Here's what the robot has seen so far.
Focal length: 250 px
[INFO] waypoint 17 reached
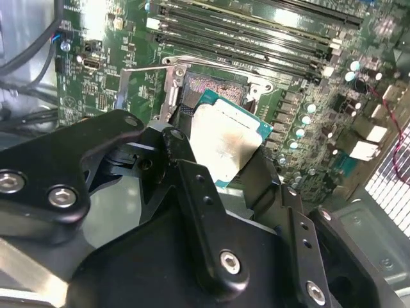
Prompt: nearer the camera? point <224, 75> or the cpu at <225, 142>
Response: cpu at <225, 142>

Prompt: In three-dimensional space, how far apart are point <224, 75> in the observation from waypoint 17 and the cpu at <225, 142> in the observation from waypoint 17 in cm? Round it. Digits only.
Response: 10

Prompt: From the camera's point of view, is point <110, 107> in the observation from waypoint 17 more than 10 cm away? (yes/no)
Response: Yes

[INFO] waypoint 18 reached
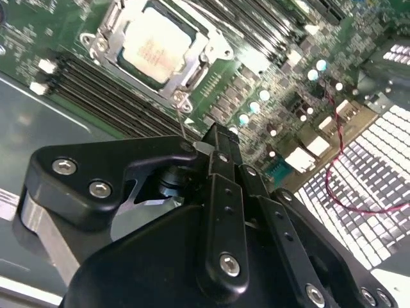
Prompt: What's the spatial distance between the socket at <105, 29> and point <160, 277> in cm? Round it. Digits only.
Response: 19

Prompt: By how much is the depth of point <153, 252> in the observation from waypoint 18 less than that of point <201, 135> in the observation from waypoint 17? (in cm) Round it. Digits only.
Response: 8

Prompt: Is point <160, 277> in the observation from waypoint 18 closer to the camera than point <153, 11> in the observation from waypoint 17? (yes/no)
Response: Yes

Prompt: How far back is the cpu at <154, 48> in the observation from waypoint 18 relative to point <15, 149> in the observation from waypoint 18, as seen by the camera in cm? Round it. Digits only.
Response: 3

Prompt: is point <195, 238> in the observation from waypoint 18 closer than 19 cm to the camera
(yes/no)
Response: Yes

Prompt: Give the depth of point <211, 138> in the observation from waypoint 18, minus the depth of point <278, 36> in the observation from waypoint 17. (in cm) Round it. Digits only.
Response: -6

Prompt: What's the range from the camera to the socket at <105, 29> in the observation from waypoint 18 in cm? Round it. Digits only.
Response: 19

